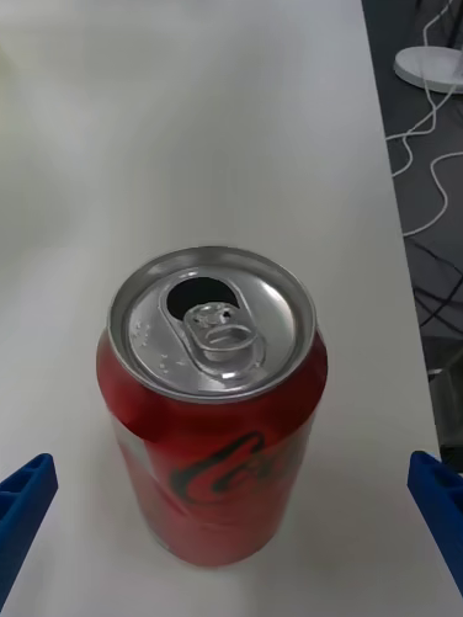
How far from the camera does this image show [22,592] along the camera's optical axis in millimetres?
191

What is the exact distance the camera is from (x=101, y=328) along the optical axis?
0.287 m

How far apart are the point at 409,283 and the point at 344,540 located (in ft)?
0.585

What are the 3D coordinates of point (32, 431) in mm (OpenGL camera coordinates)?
(-99, -62, -240)

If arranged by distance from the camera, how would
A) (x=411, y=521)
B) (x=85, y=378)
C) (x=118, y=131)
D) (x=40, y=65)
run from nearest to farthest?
(x=411, y=521) → (x=85, y=378) → (x=118, y=131) → (x=40, y=65)

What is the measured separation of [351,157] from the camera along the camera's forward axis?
0.429m

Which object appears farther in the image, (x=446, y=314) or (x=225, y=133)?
(x=446, y=314)

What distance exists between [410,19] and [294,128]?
10.539 ft

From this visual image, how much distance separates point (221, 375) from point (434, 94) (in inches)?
101.90

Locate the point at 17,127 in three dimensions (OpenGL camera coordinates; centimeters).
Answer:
(-19.5, 16.5, -44.8)

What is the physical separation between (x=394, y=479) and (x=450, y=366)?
499mm

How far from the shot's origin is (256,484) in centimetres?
13.7

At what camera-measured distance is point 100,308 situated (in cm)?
29.8

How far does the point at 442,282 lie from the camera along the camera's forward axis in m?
1.422

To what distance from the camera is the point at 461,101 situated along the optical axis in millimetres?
2252

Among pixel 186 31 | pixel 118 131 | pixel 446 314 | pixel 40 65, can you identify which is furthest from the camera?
pixel 446 314

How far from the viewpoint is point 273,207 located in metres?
0.376

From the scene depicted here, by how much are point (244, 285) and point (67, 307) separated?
18.8 cm

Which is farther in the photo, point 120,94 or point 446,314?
point 446,314

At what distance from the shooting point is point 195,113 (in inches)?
18.74

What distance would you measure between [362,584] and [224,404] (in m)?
0.138

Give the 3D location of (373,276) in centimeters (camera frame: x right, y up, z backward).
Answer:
(9.6, 2.1, -32.6)

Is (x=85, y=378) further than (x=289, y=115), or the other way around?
(x=289, y=115)
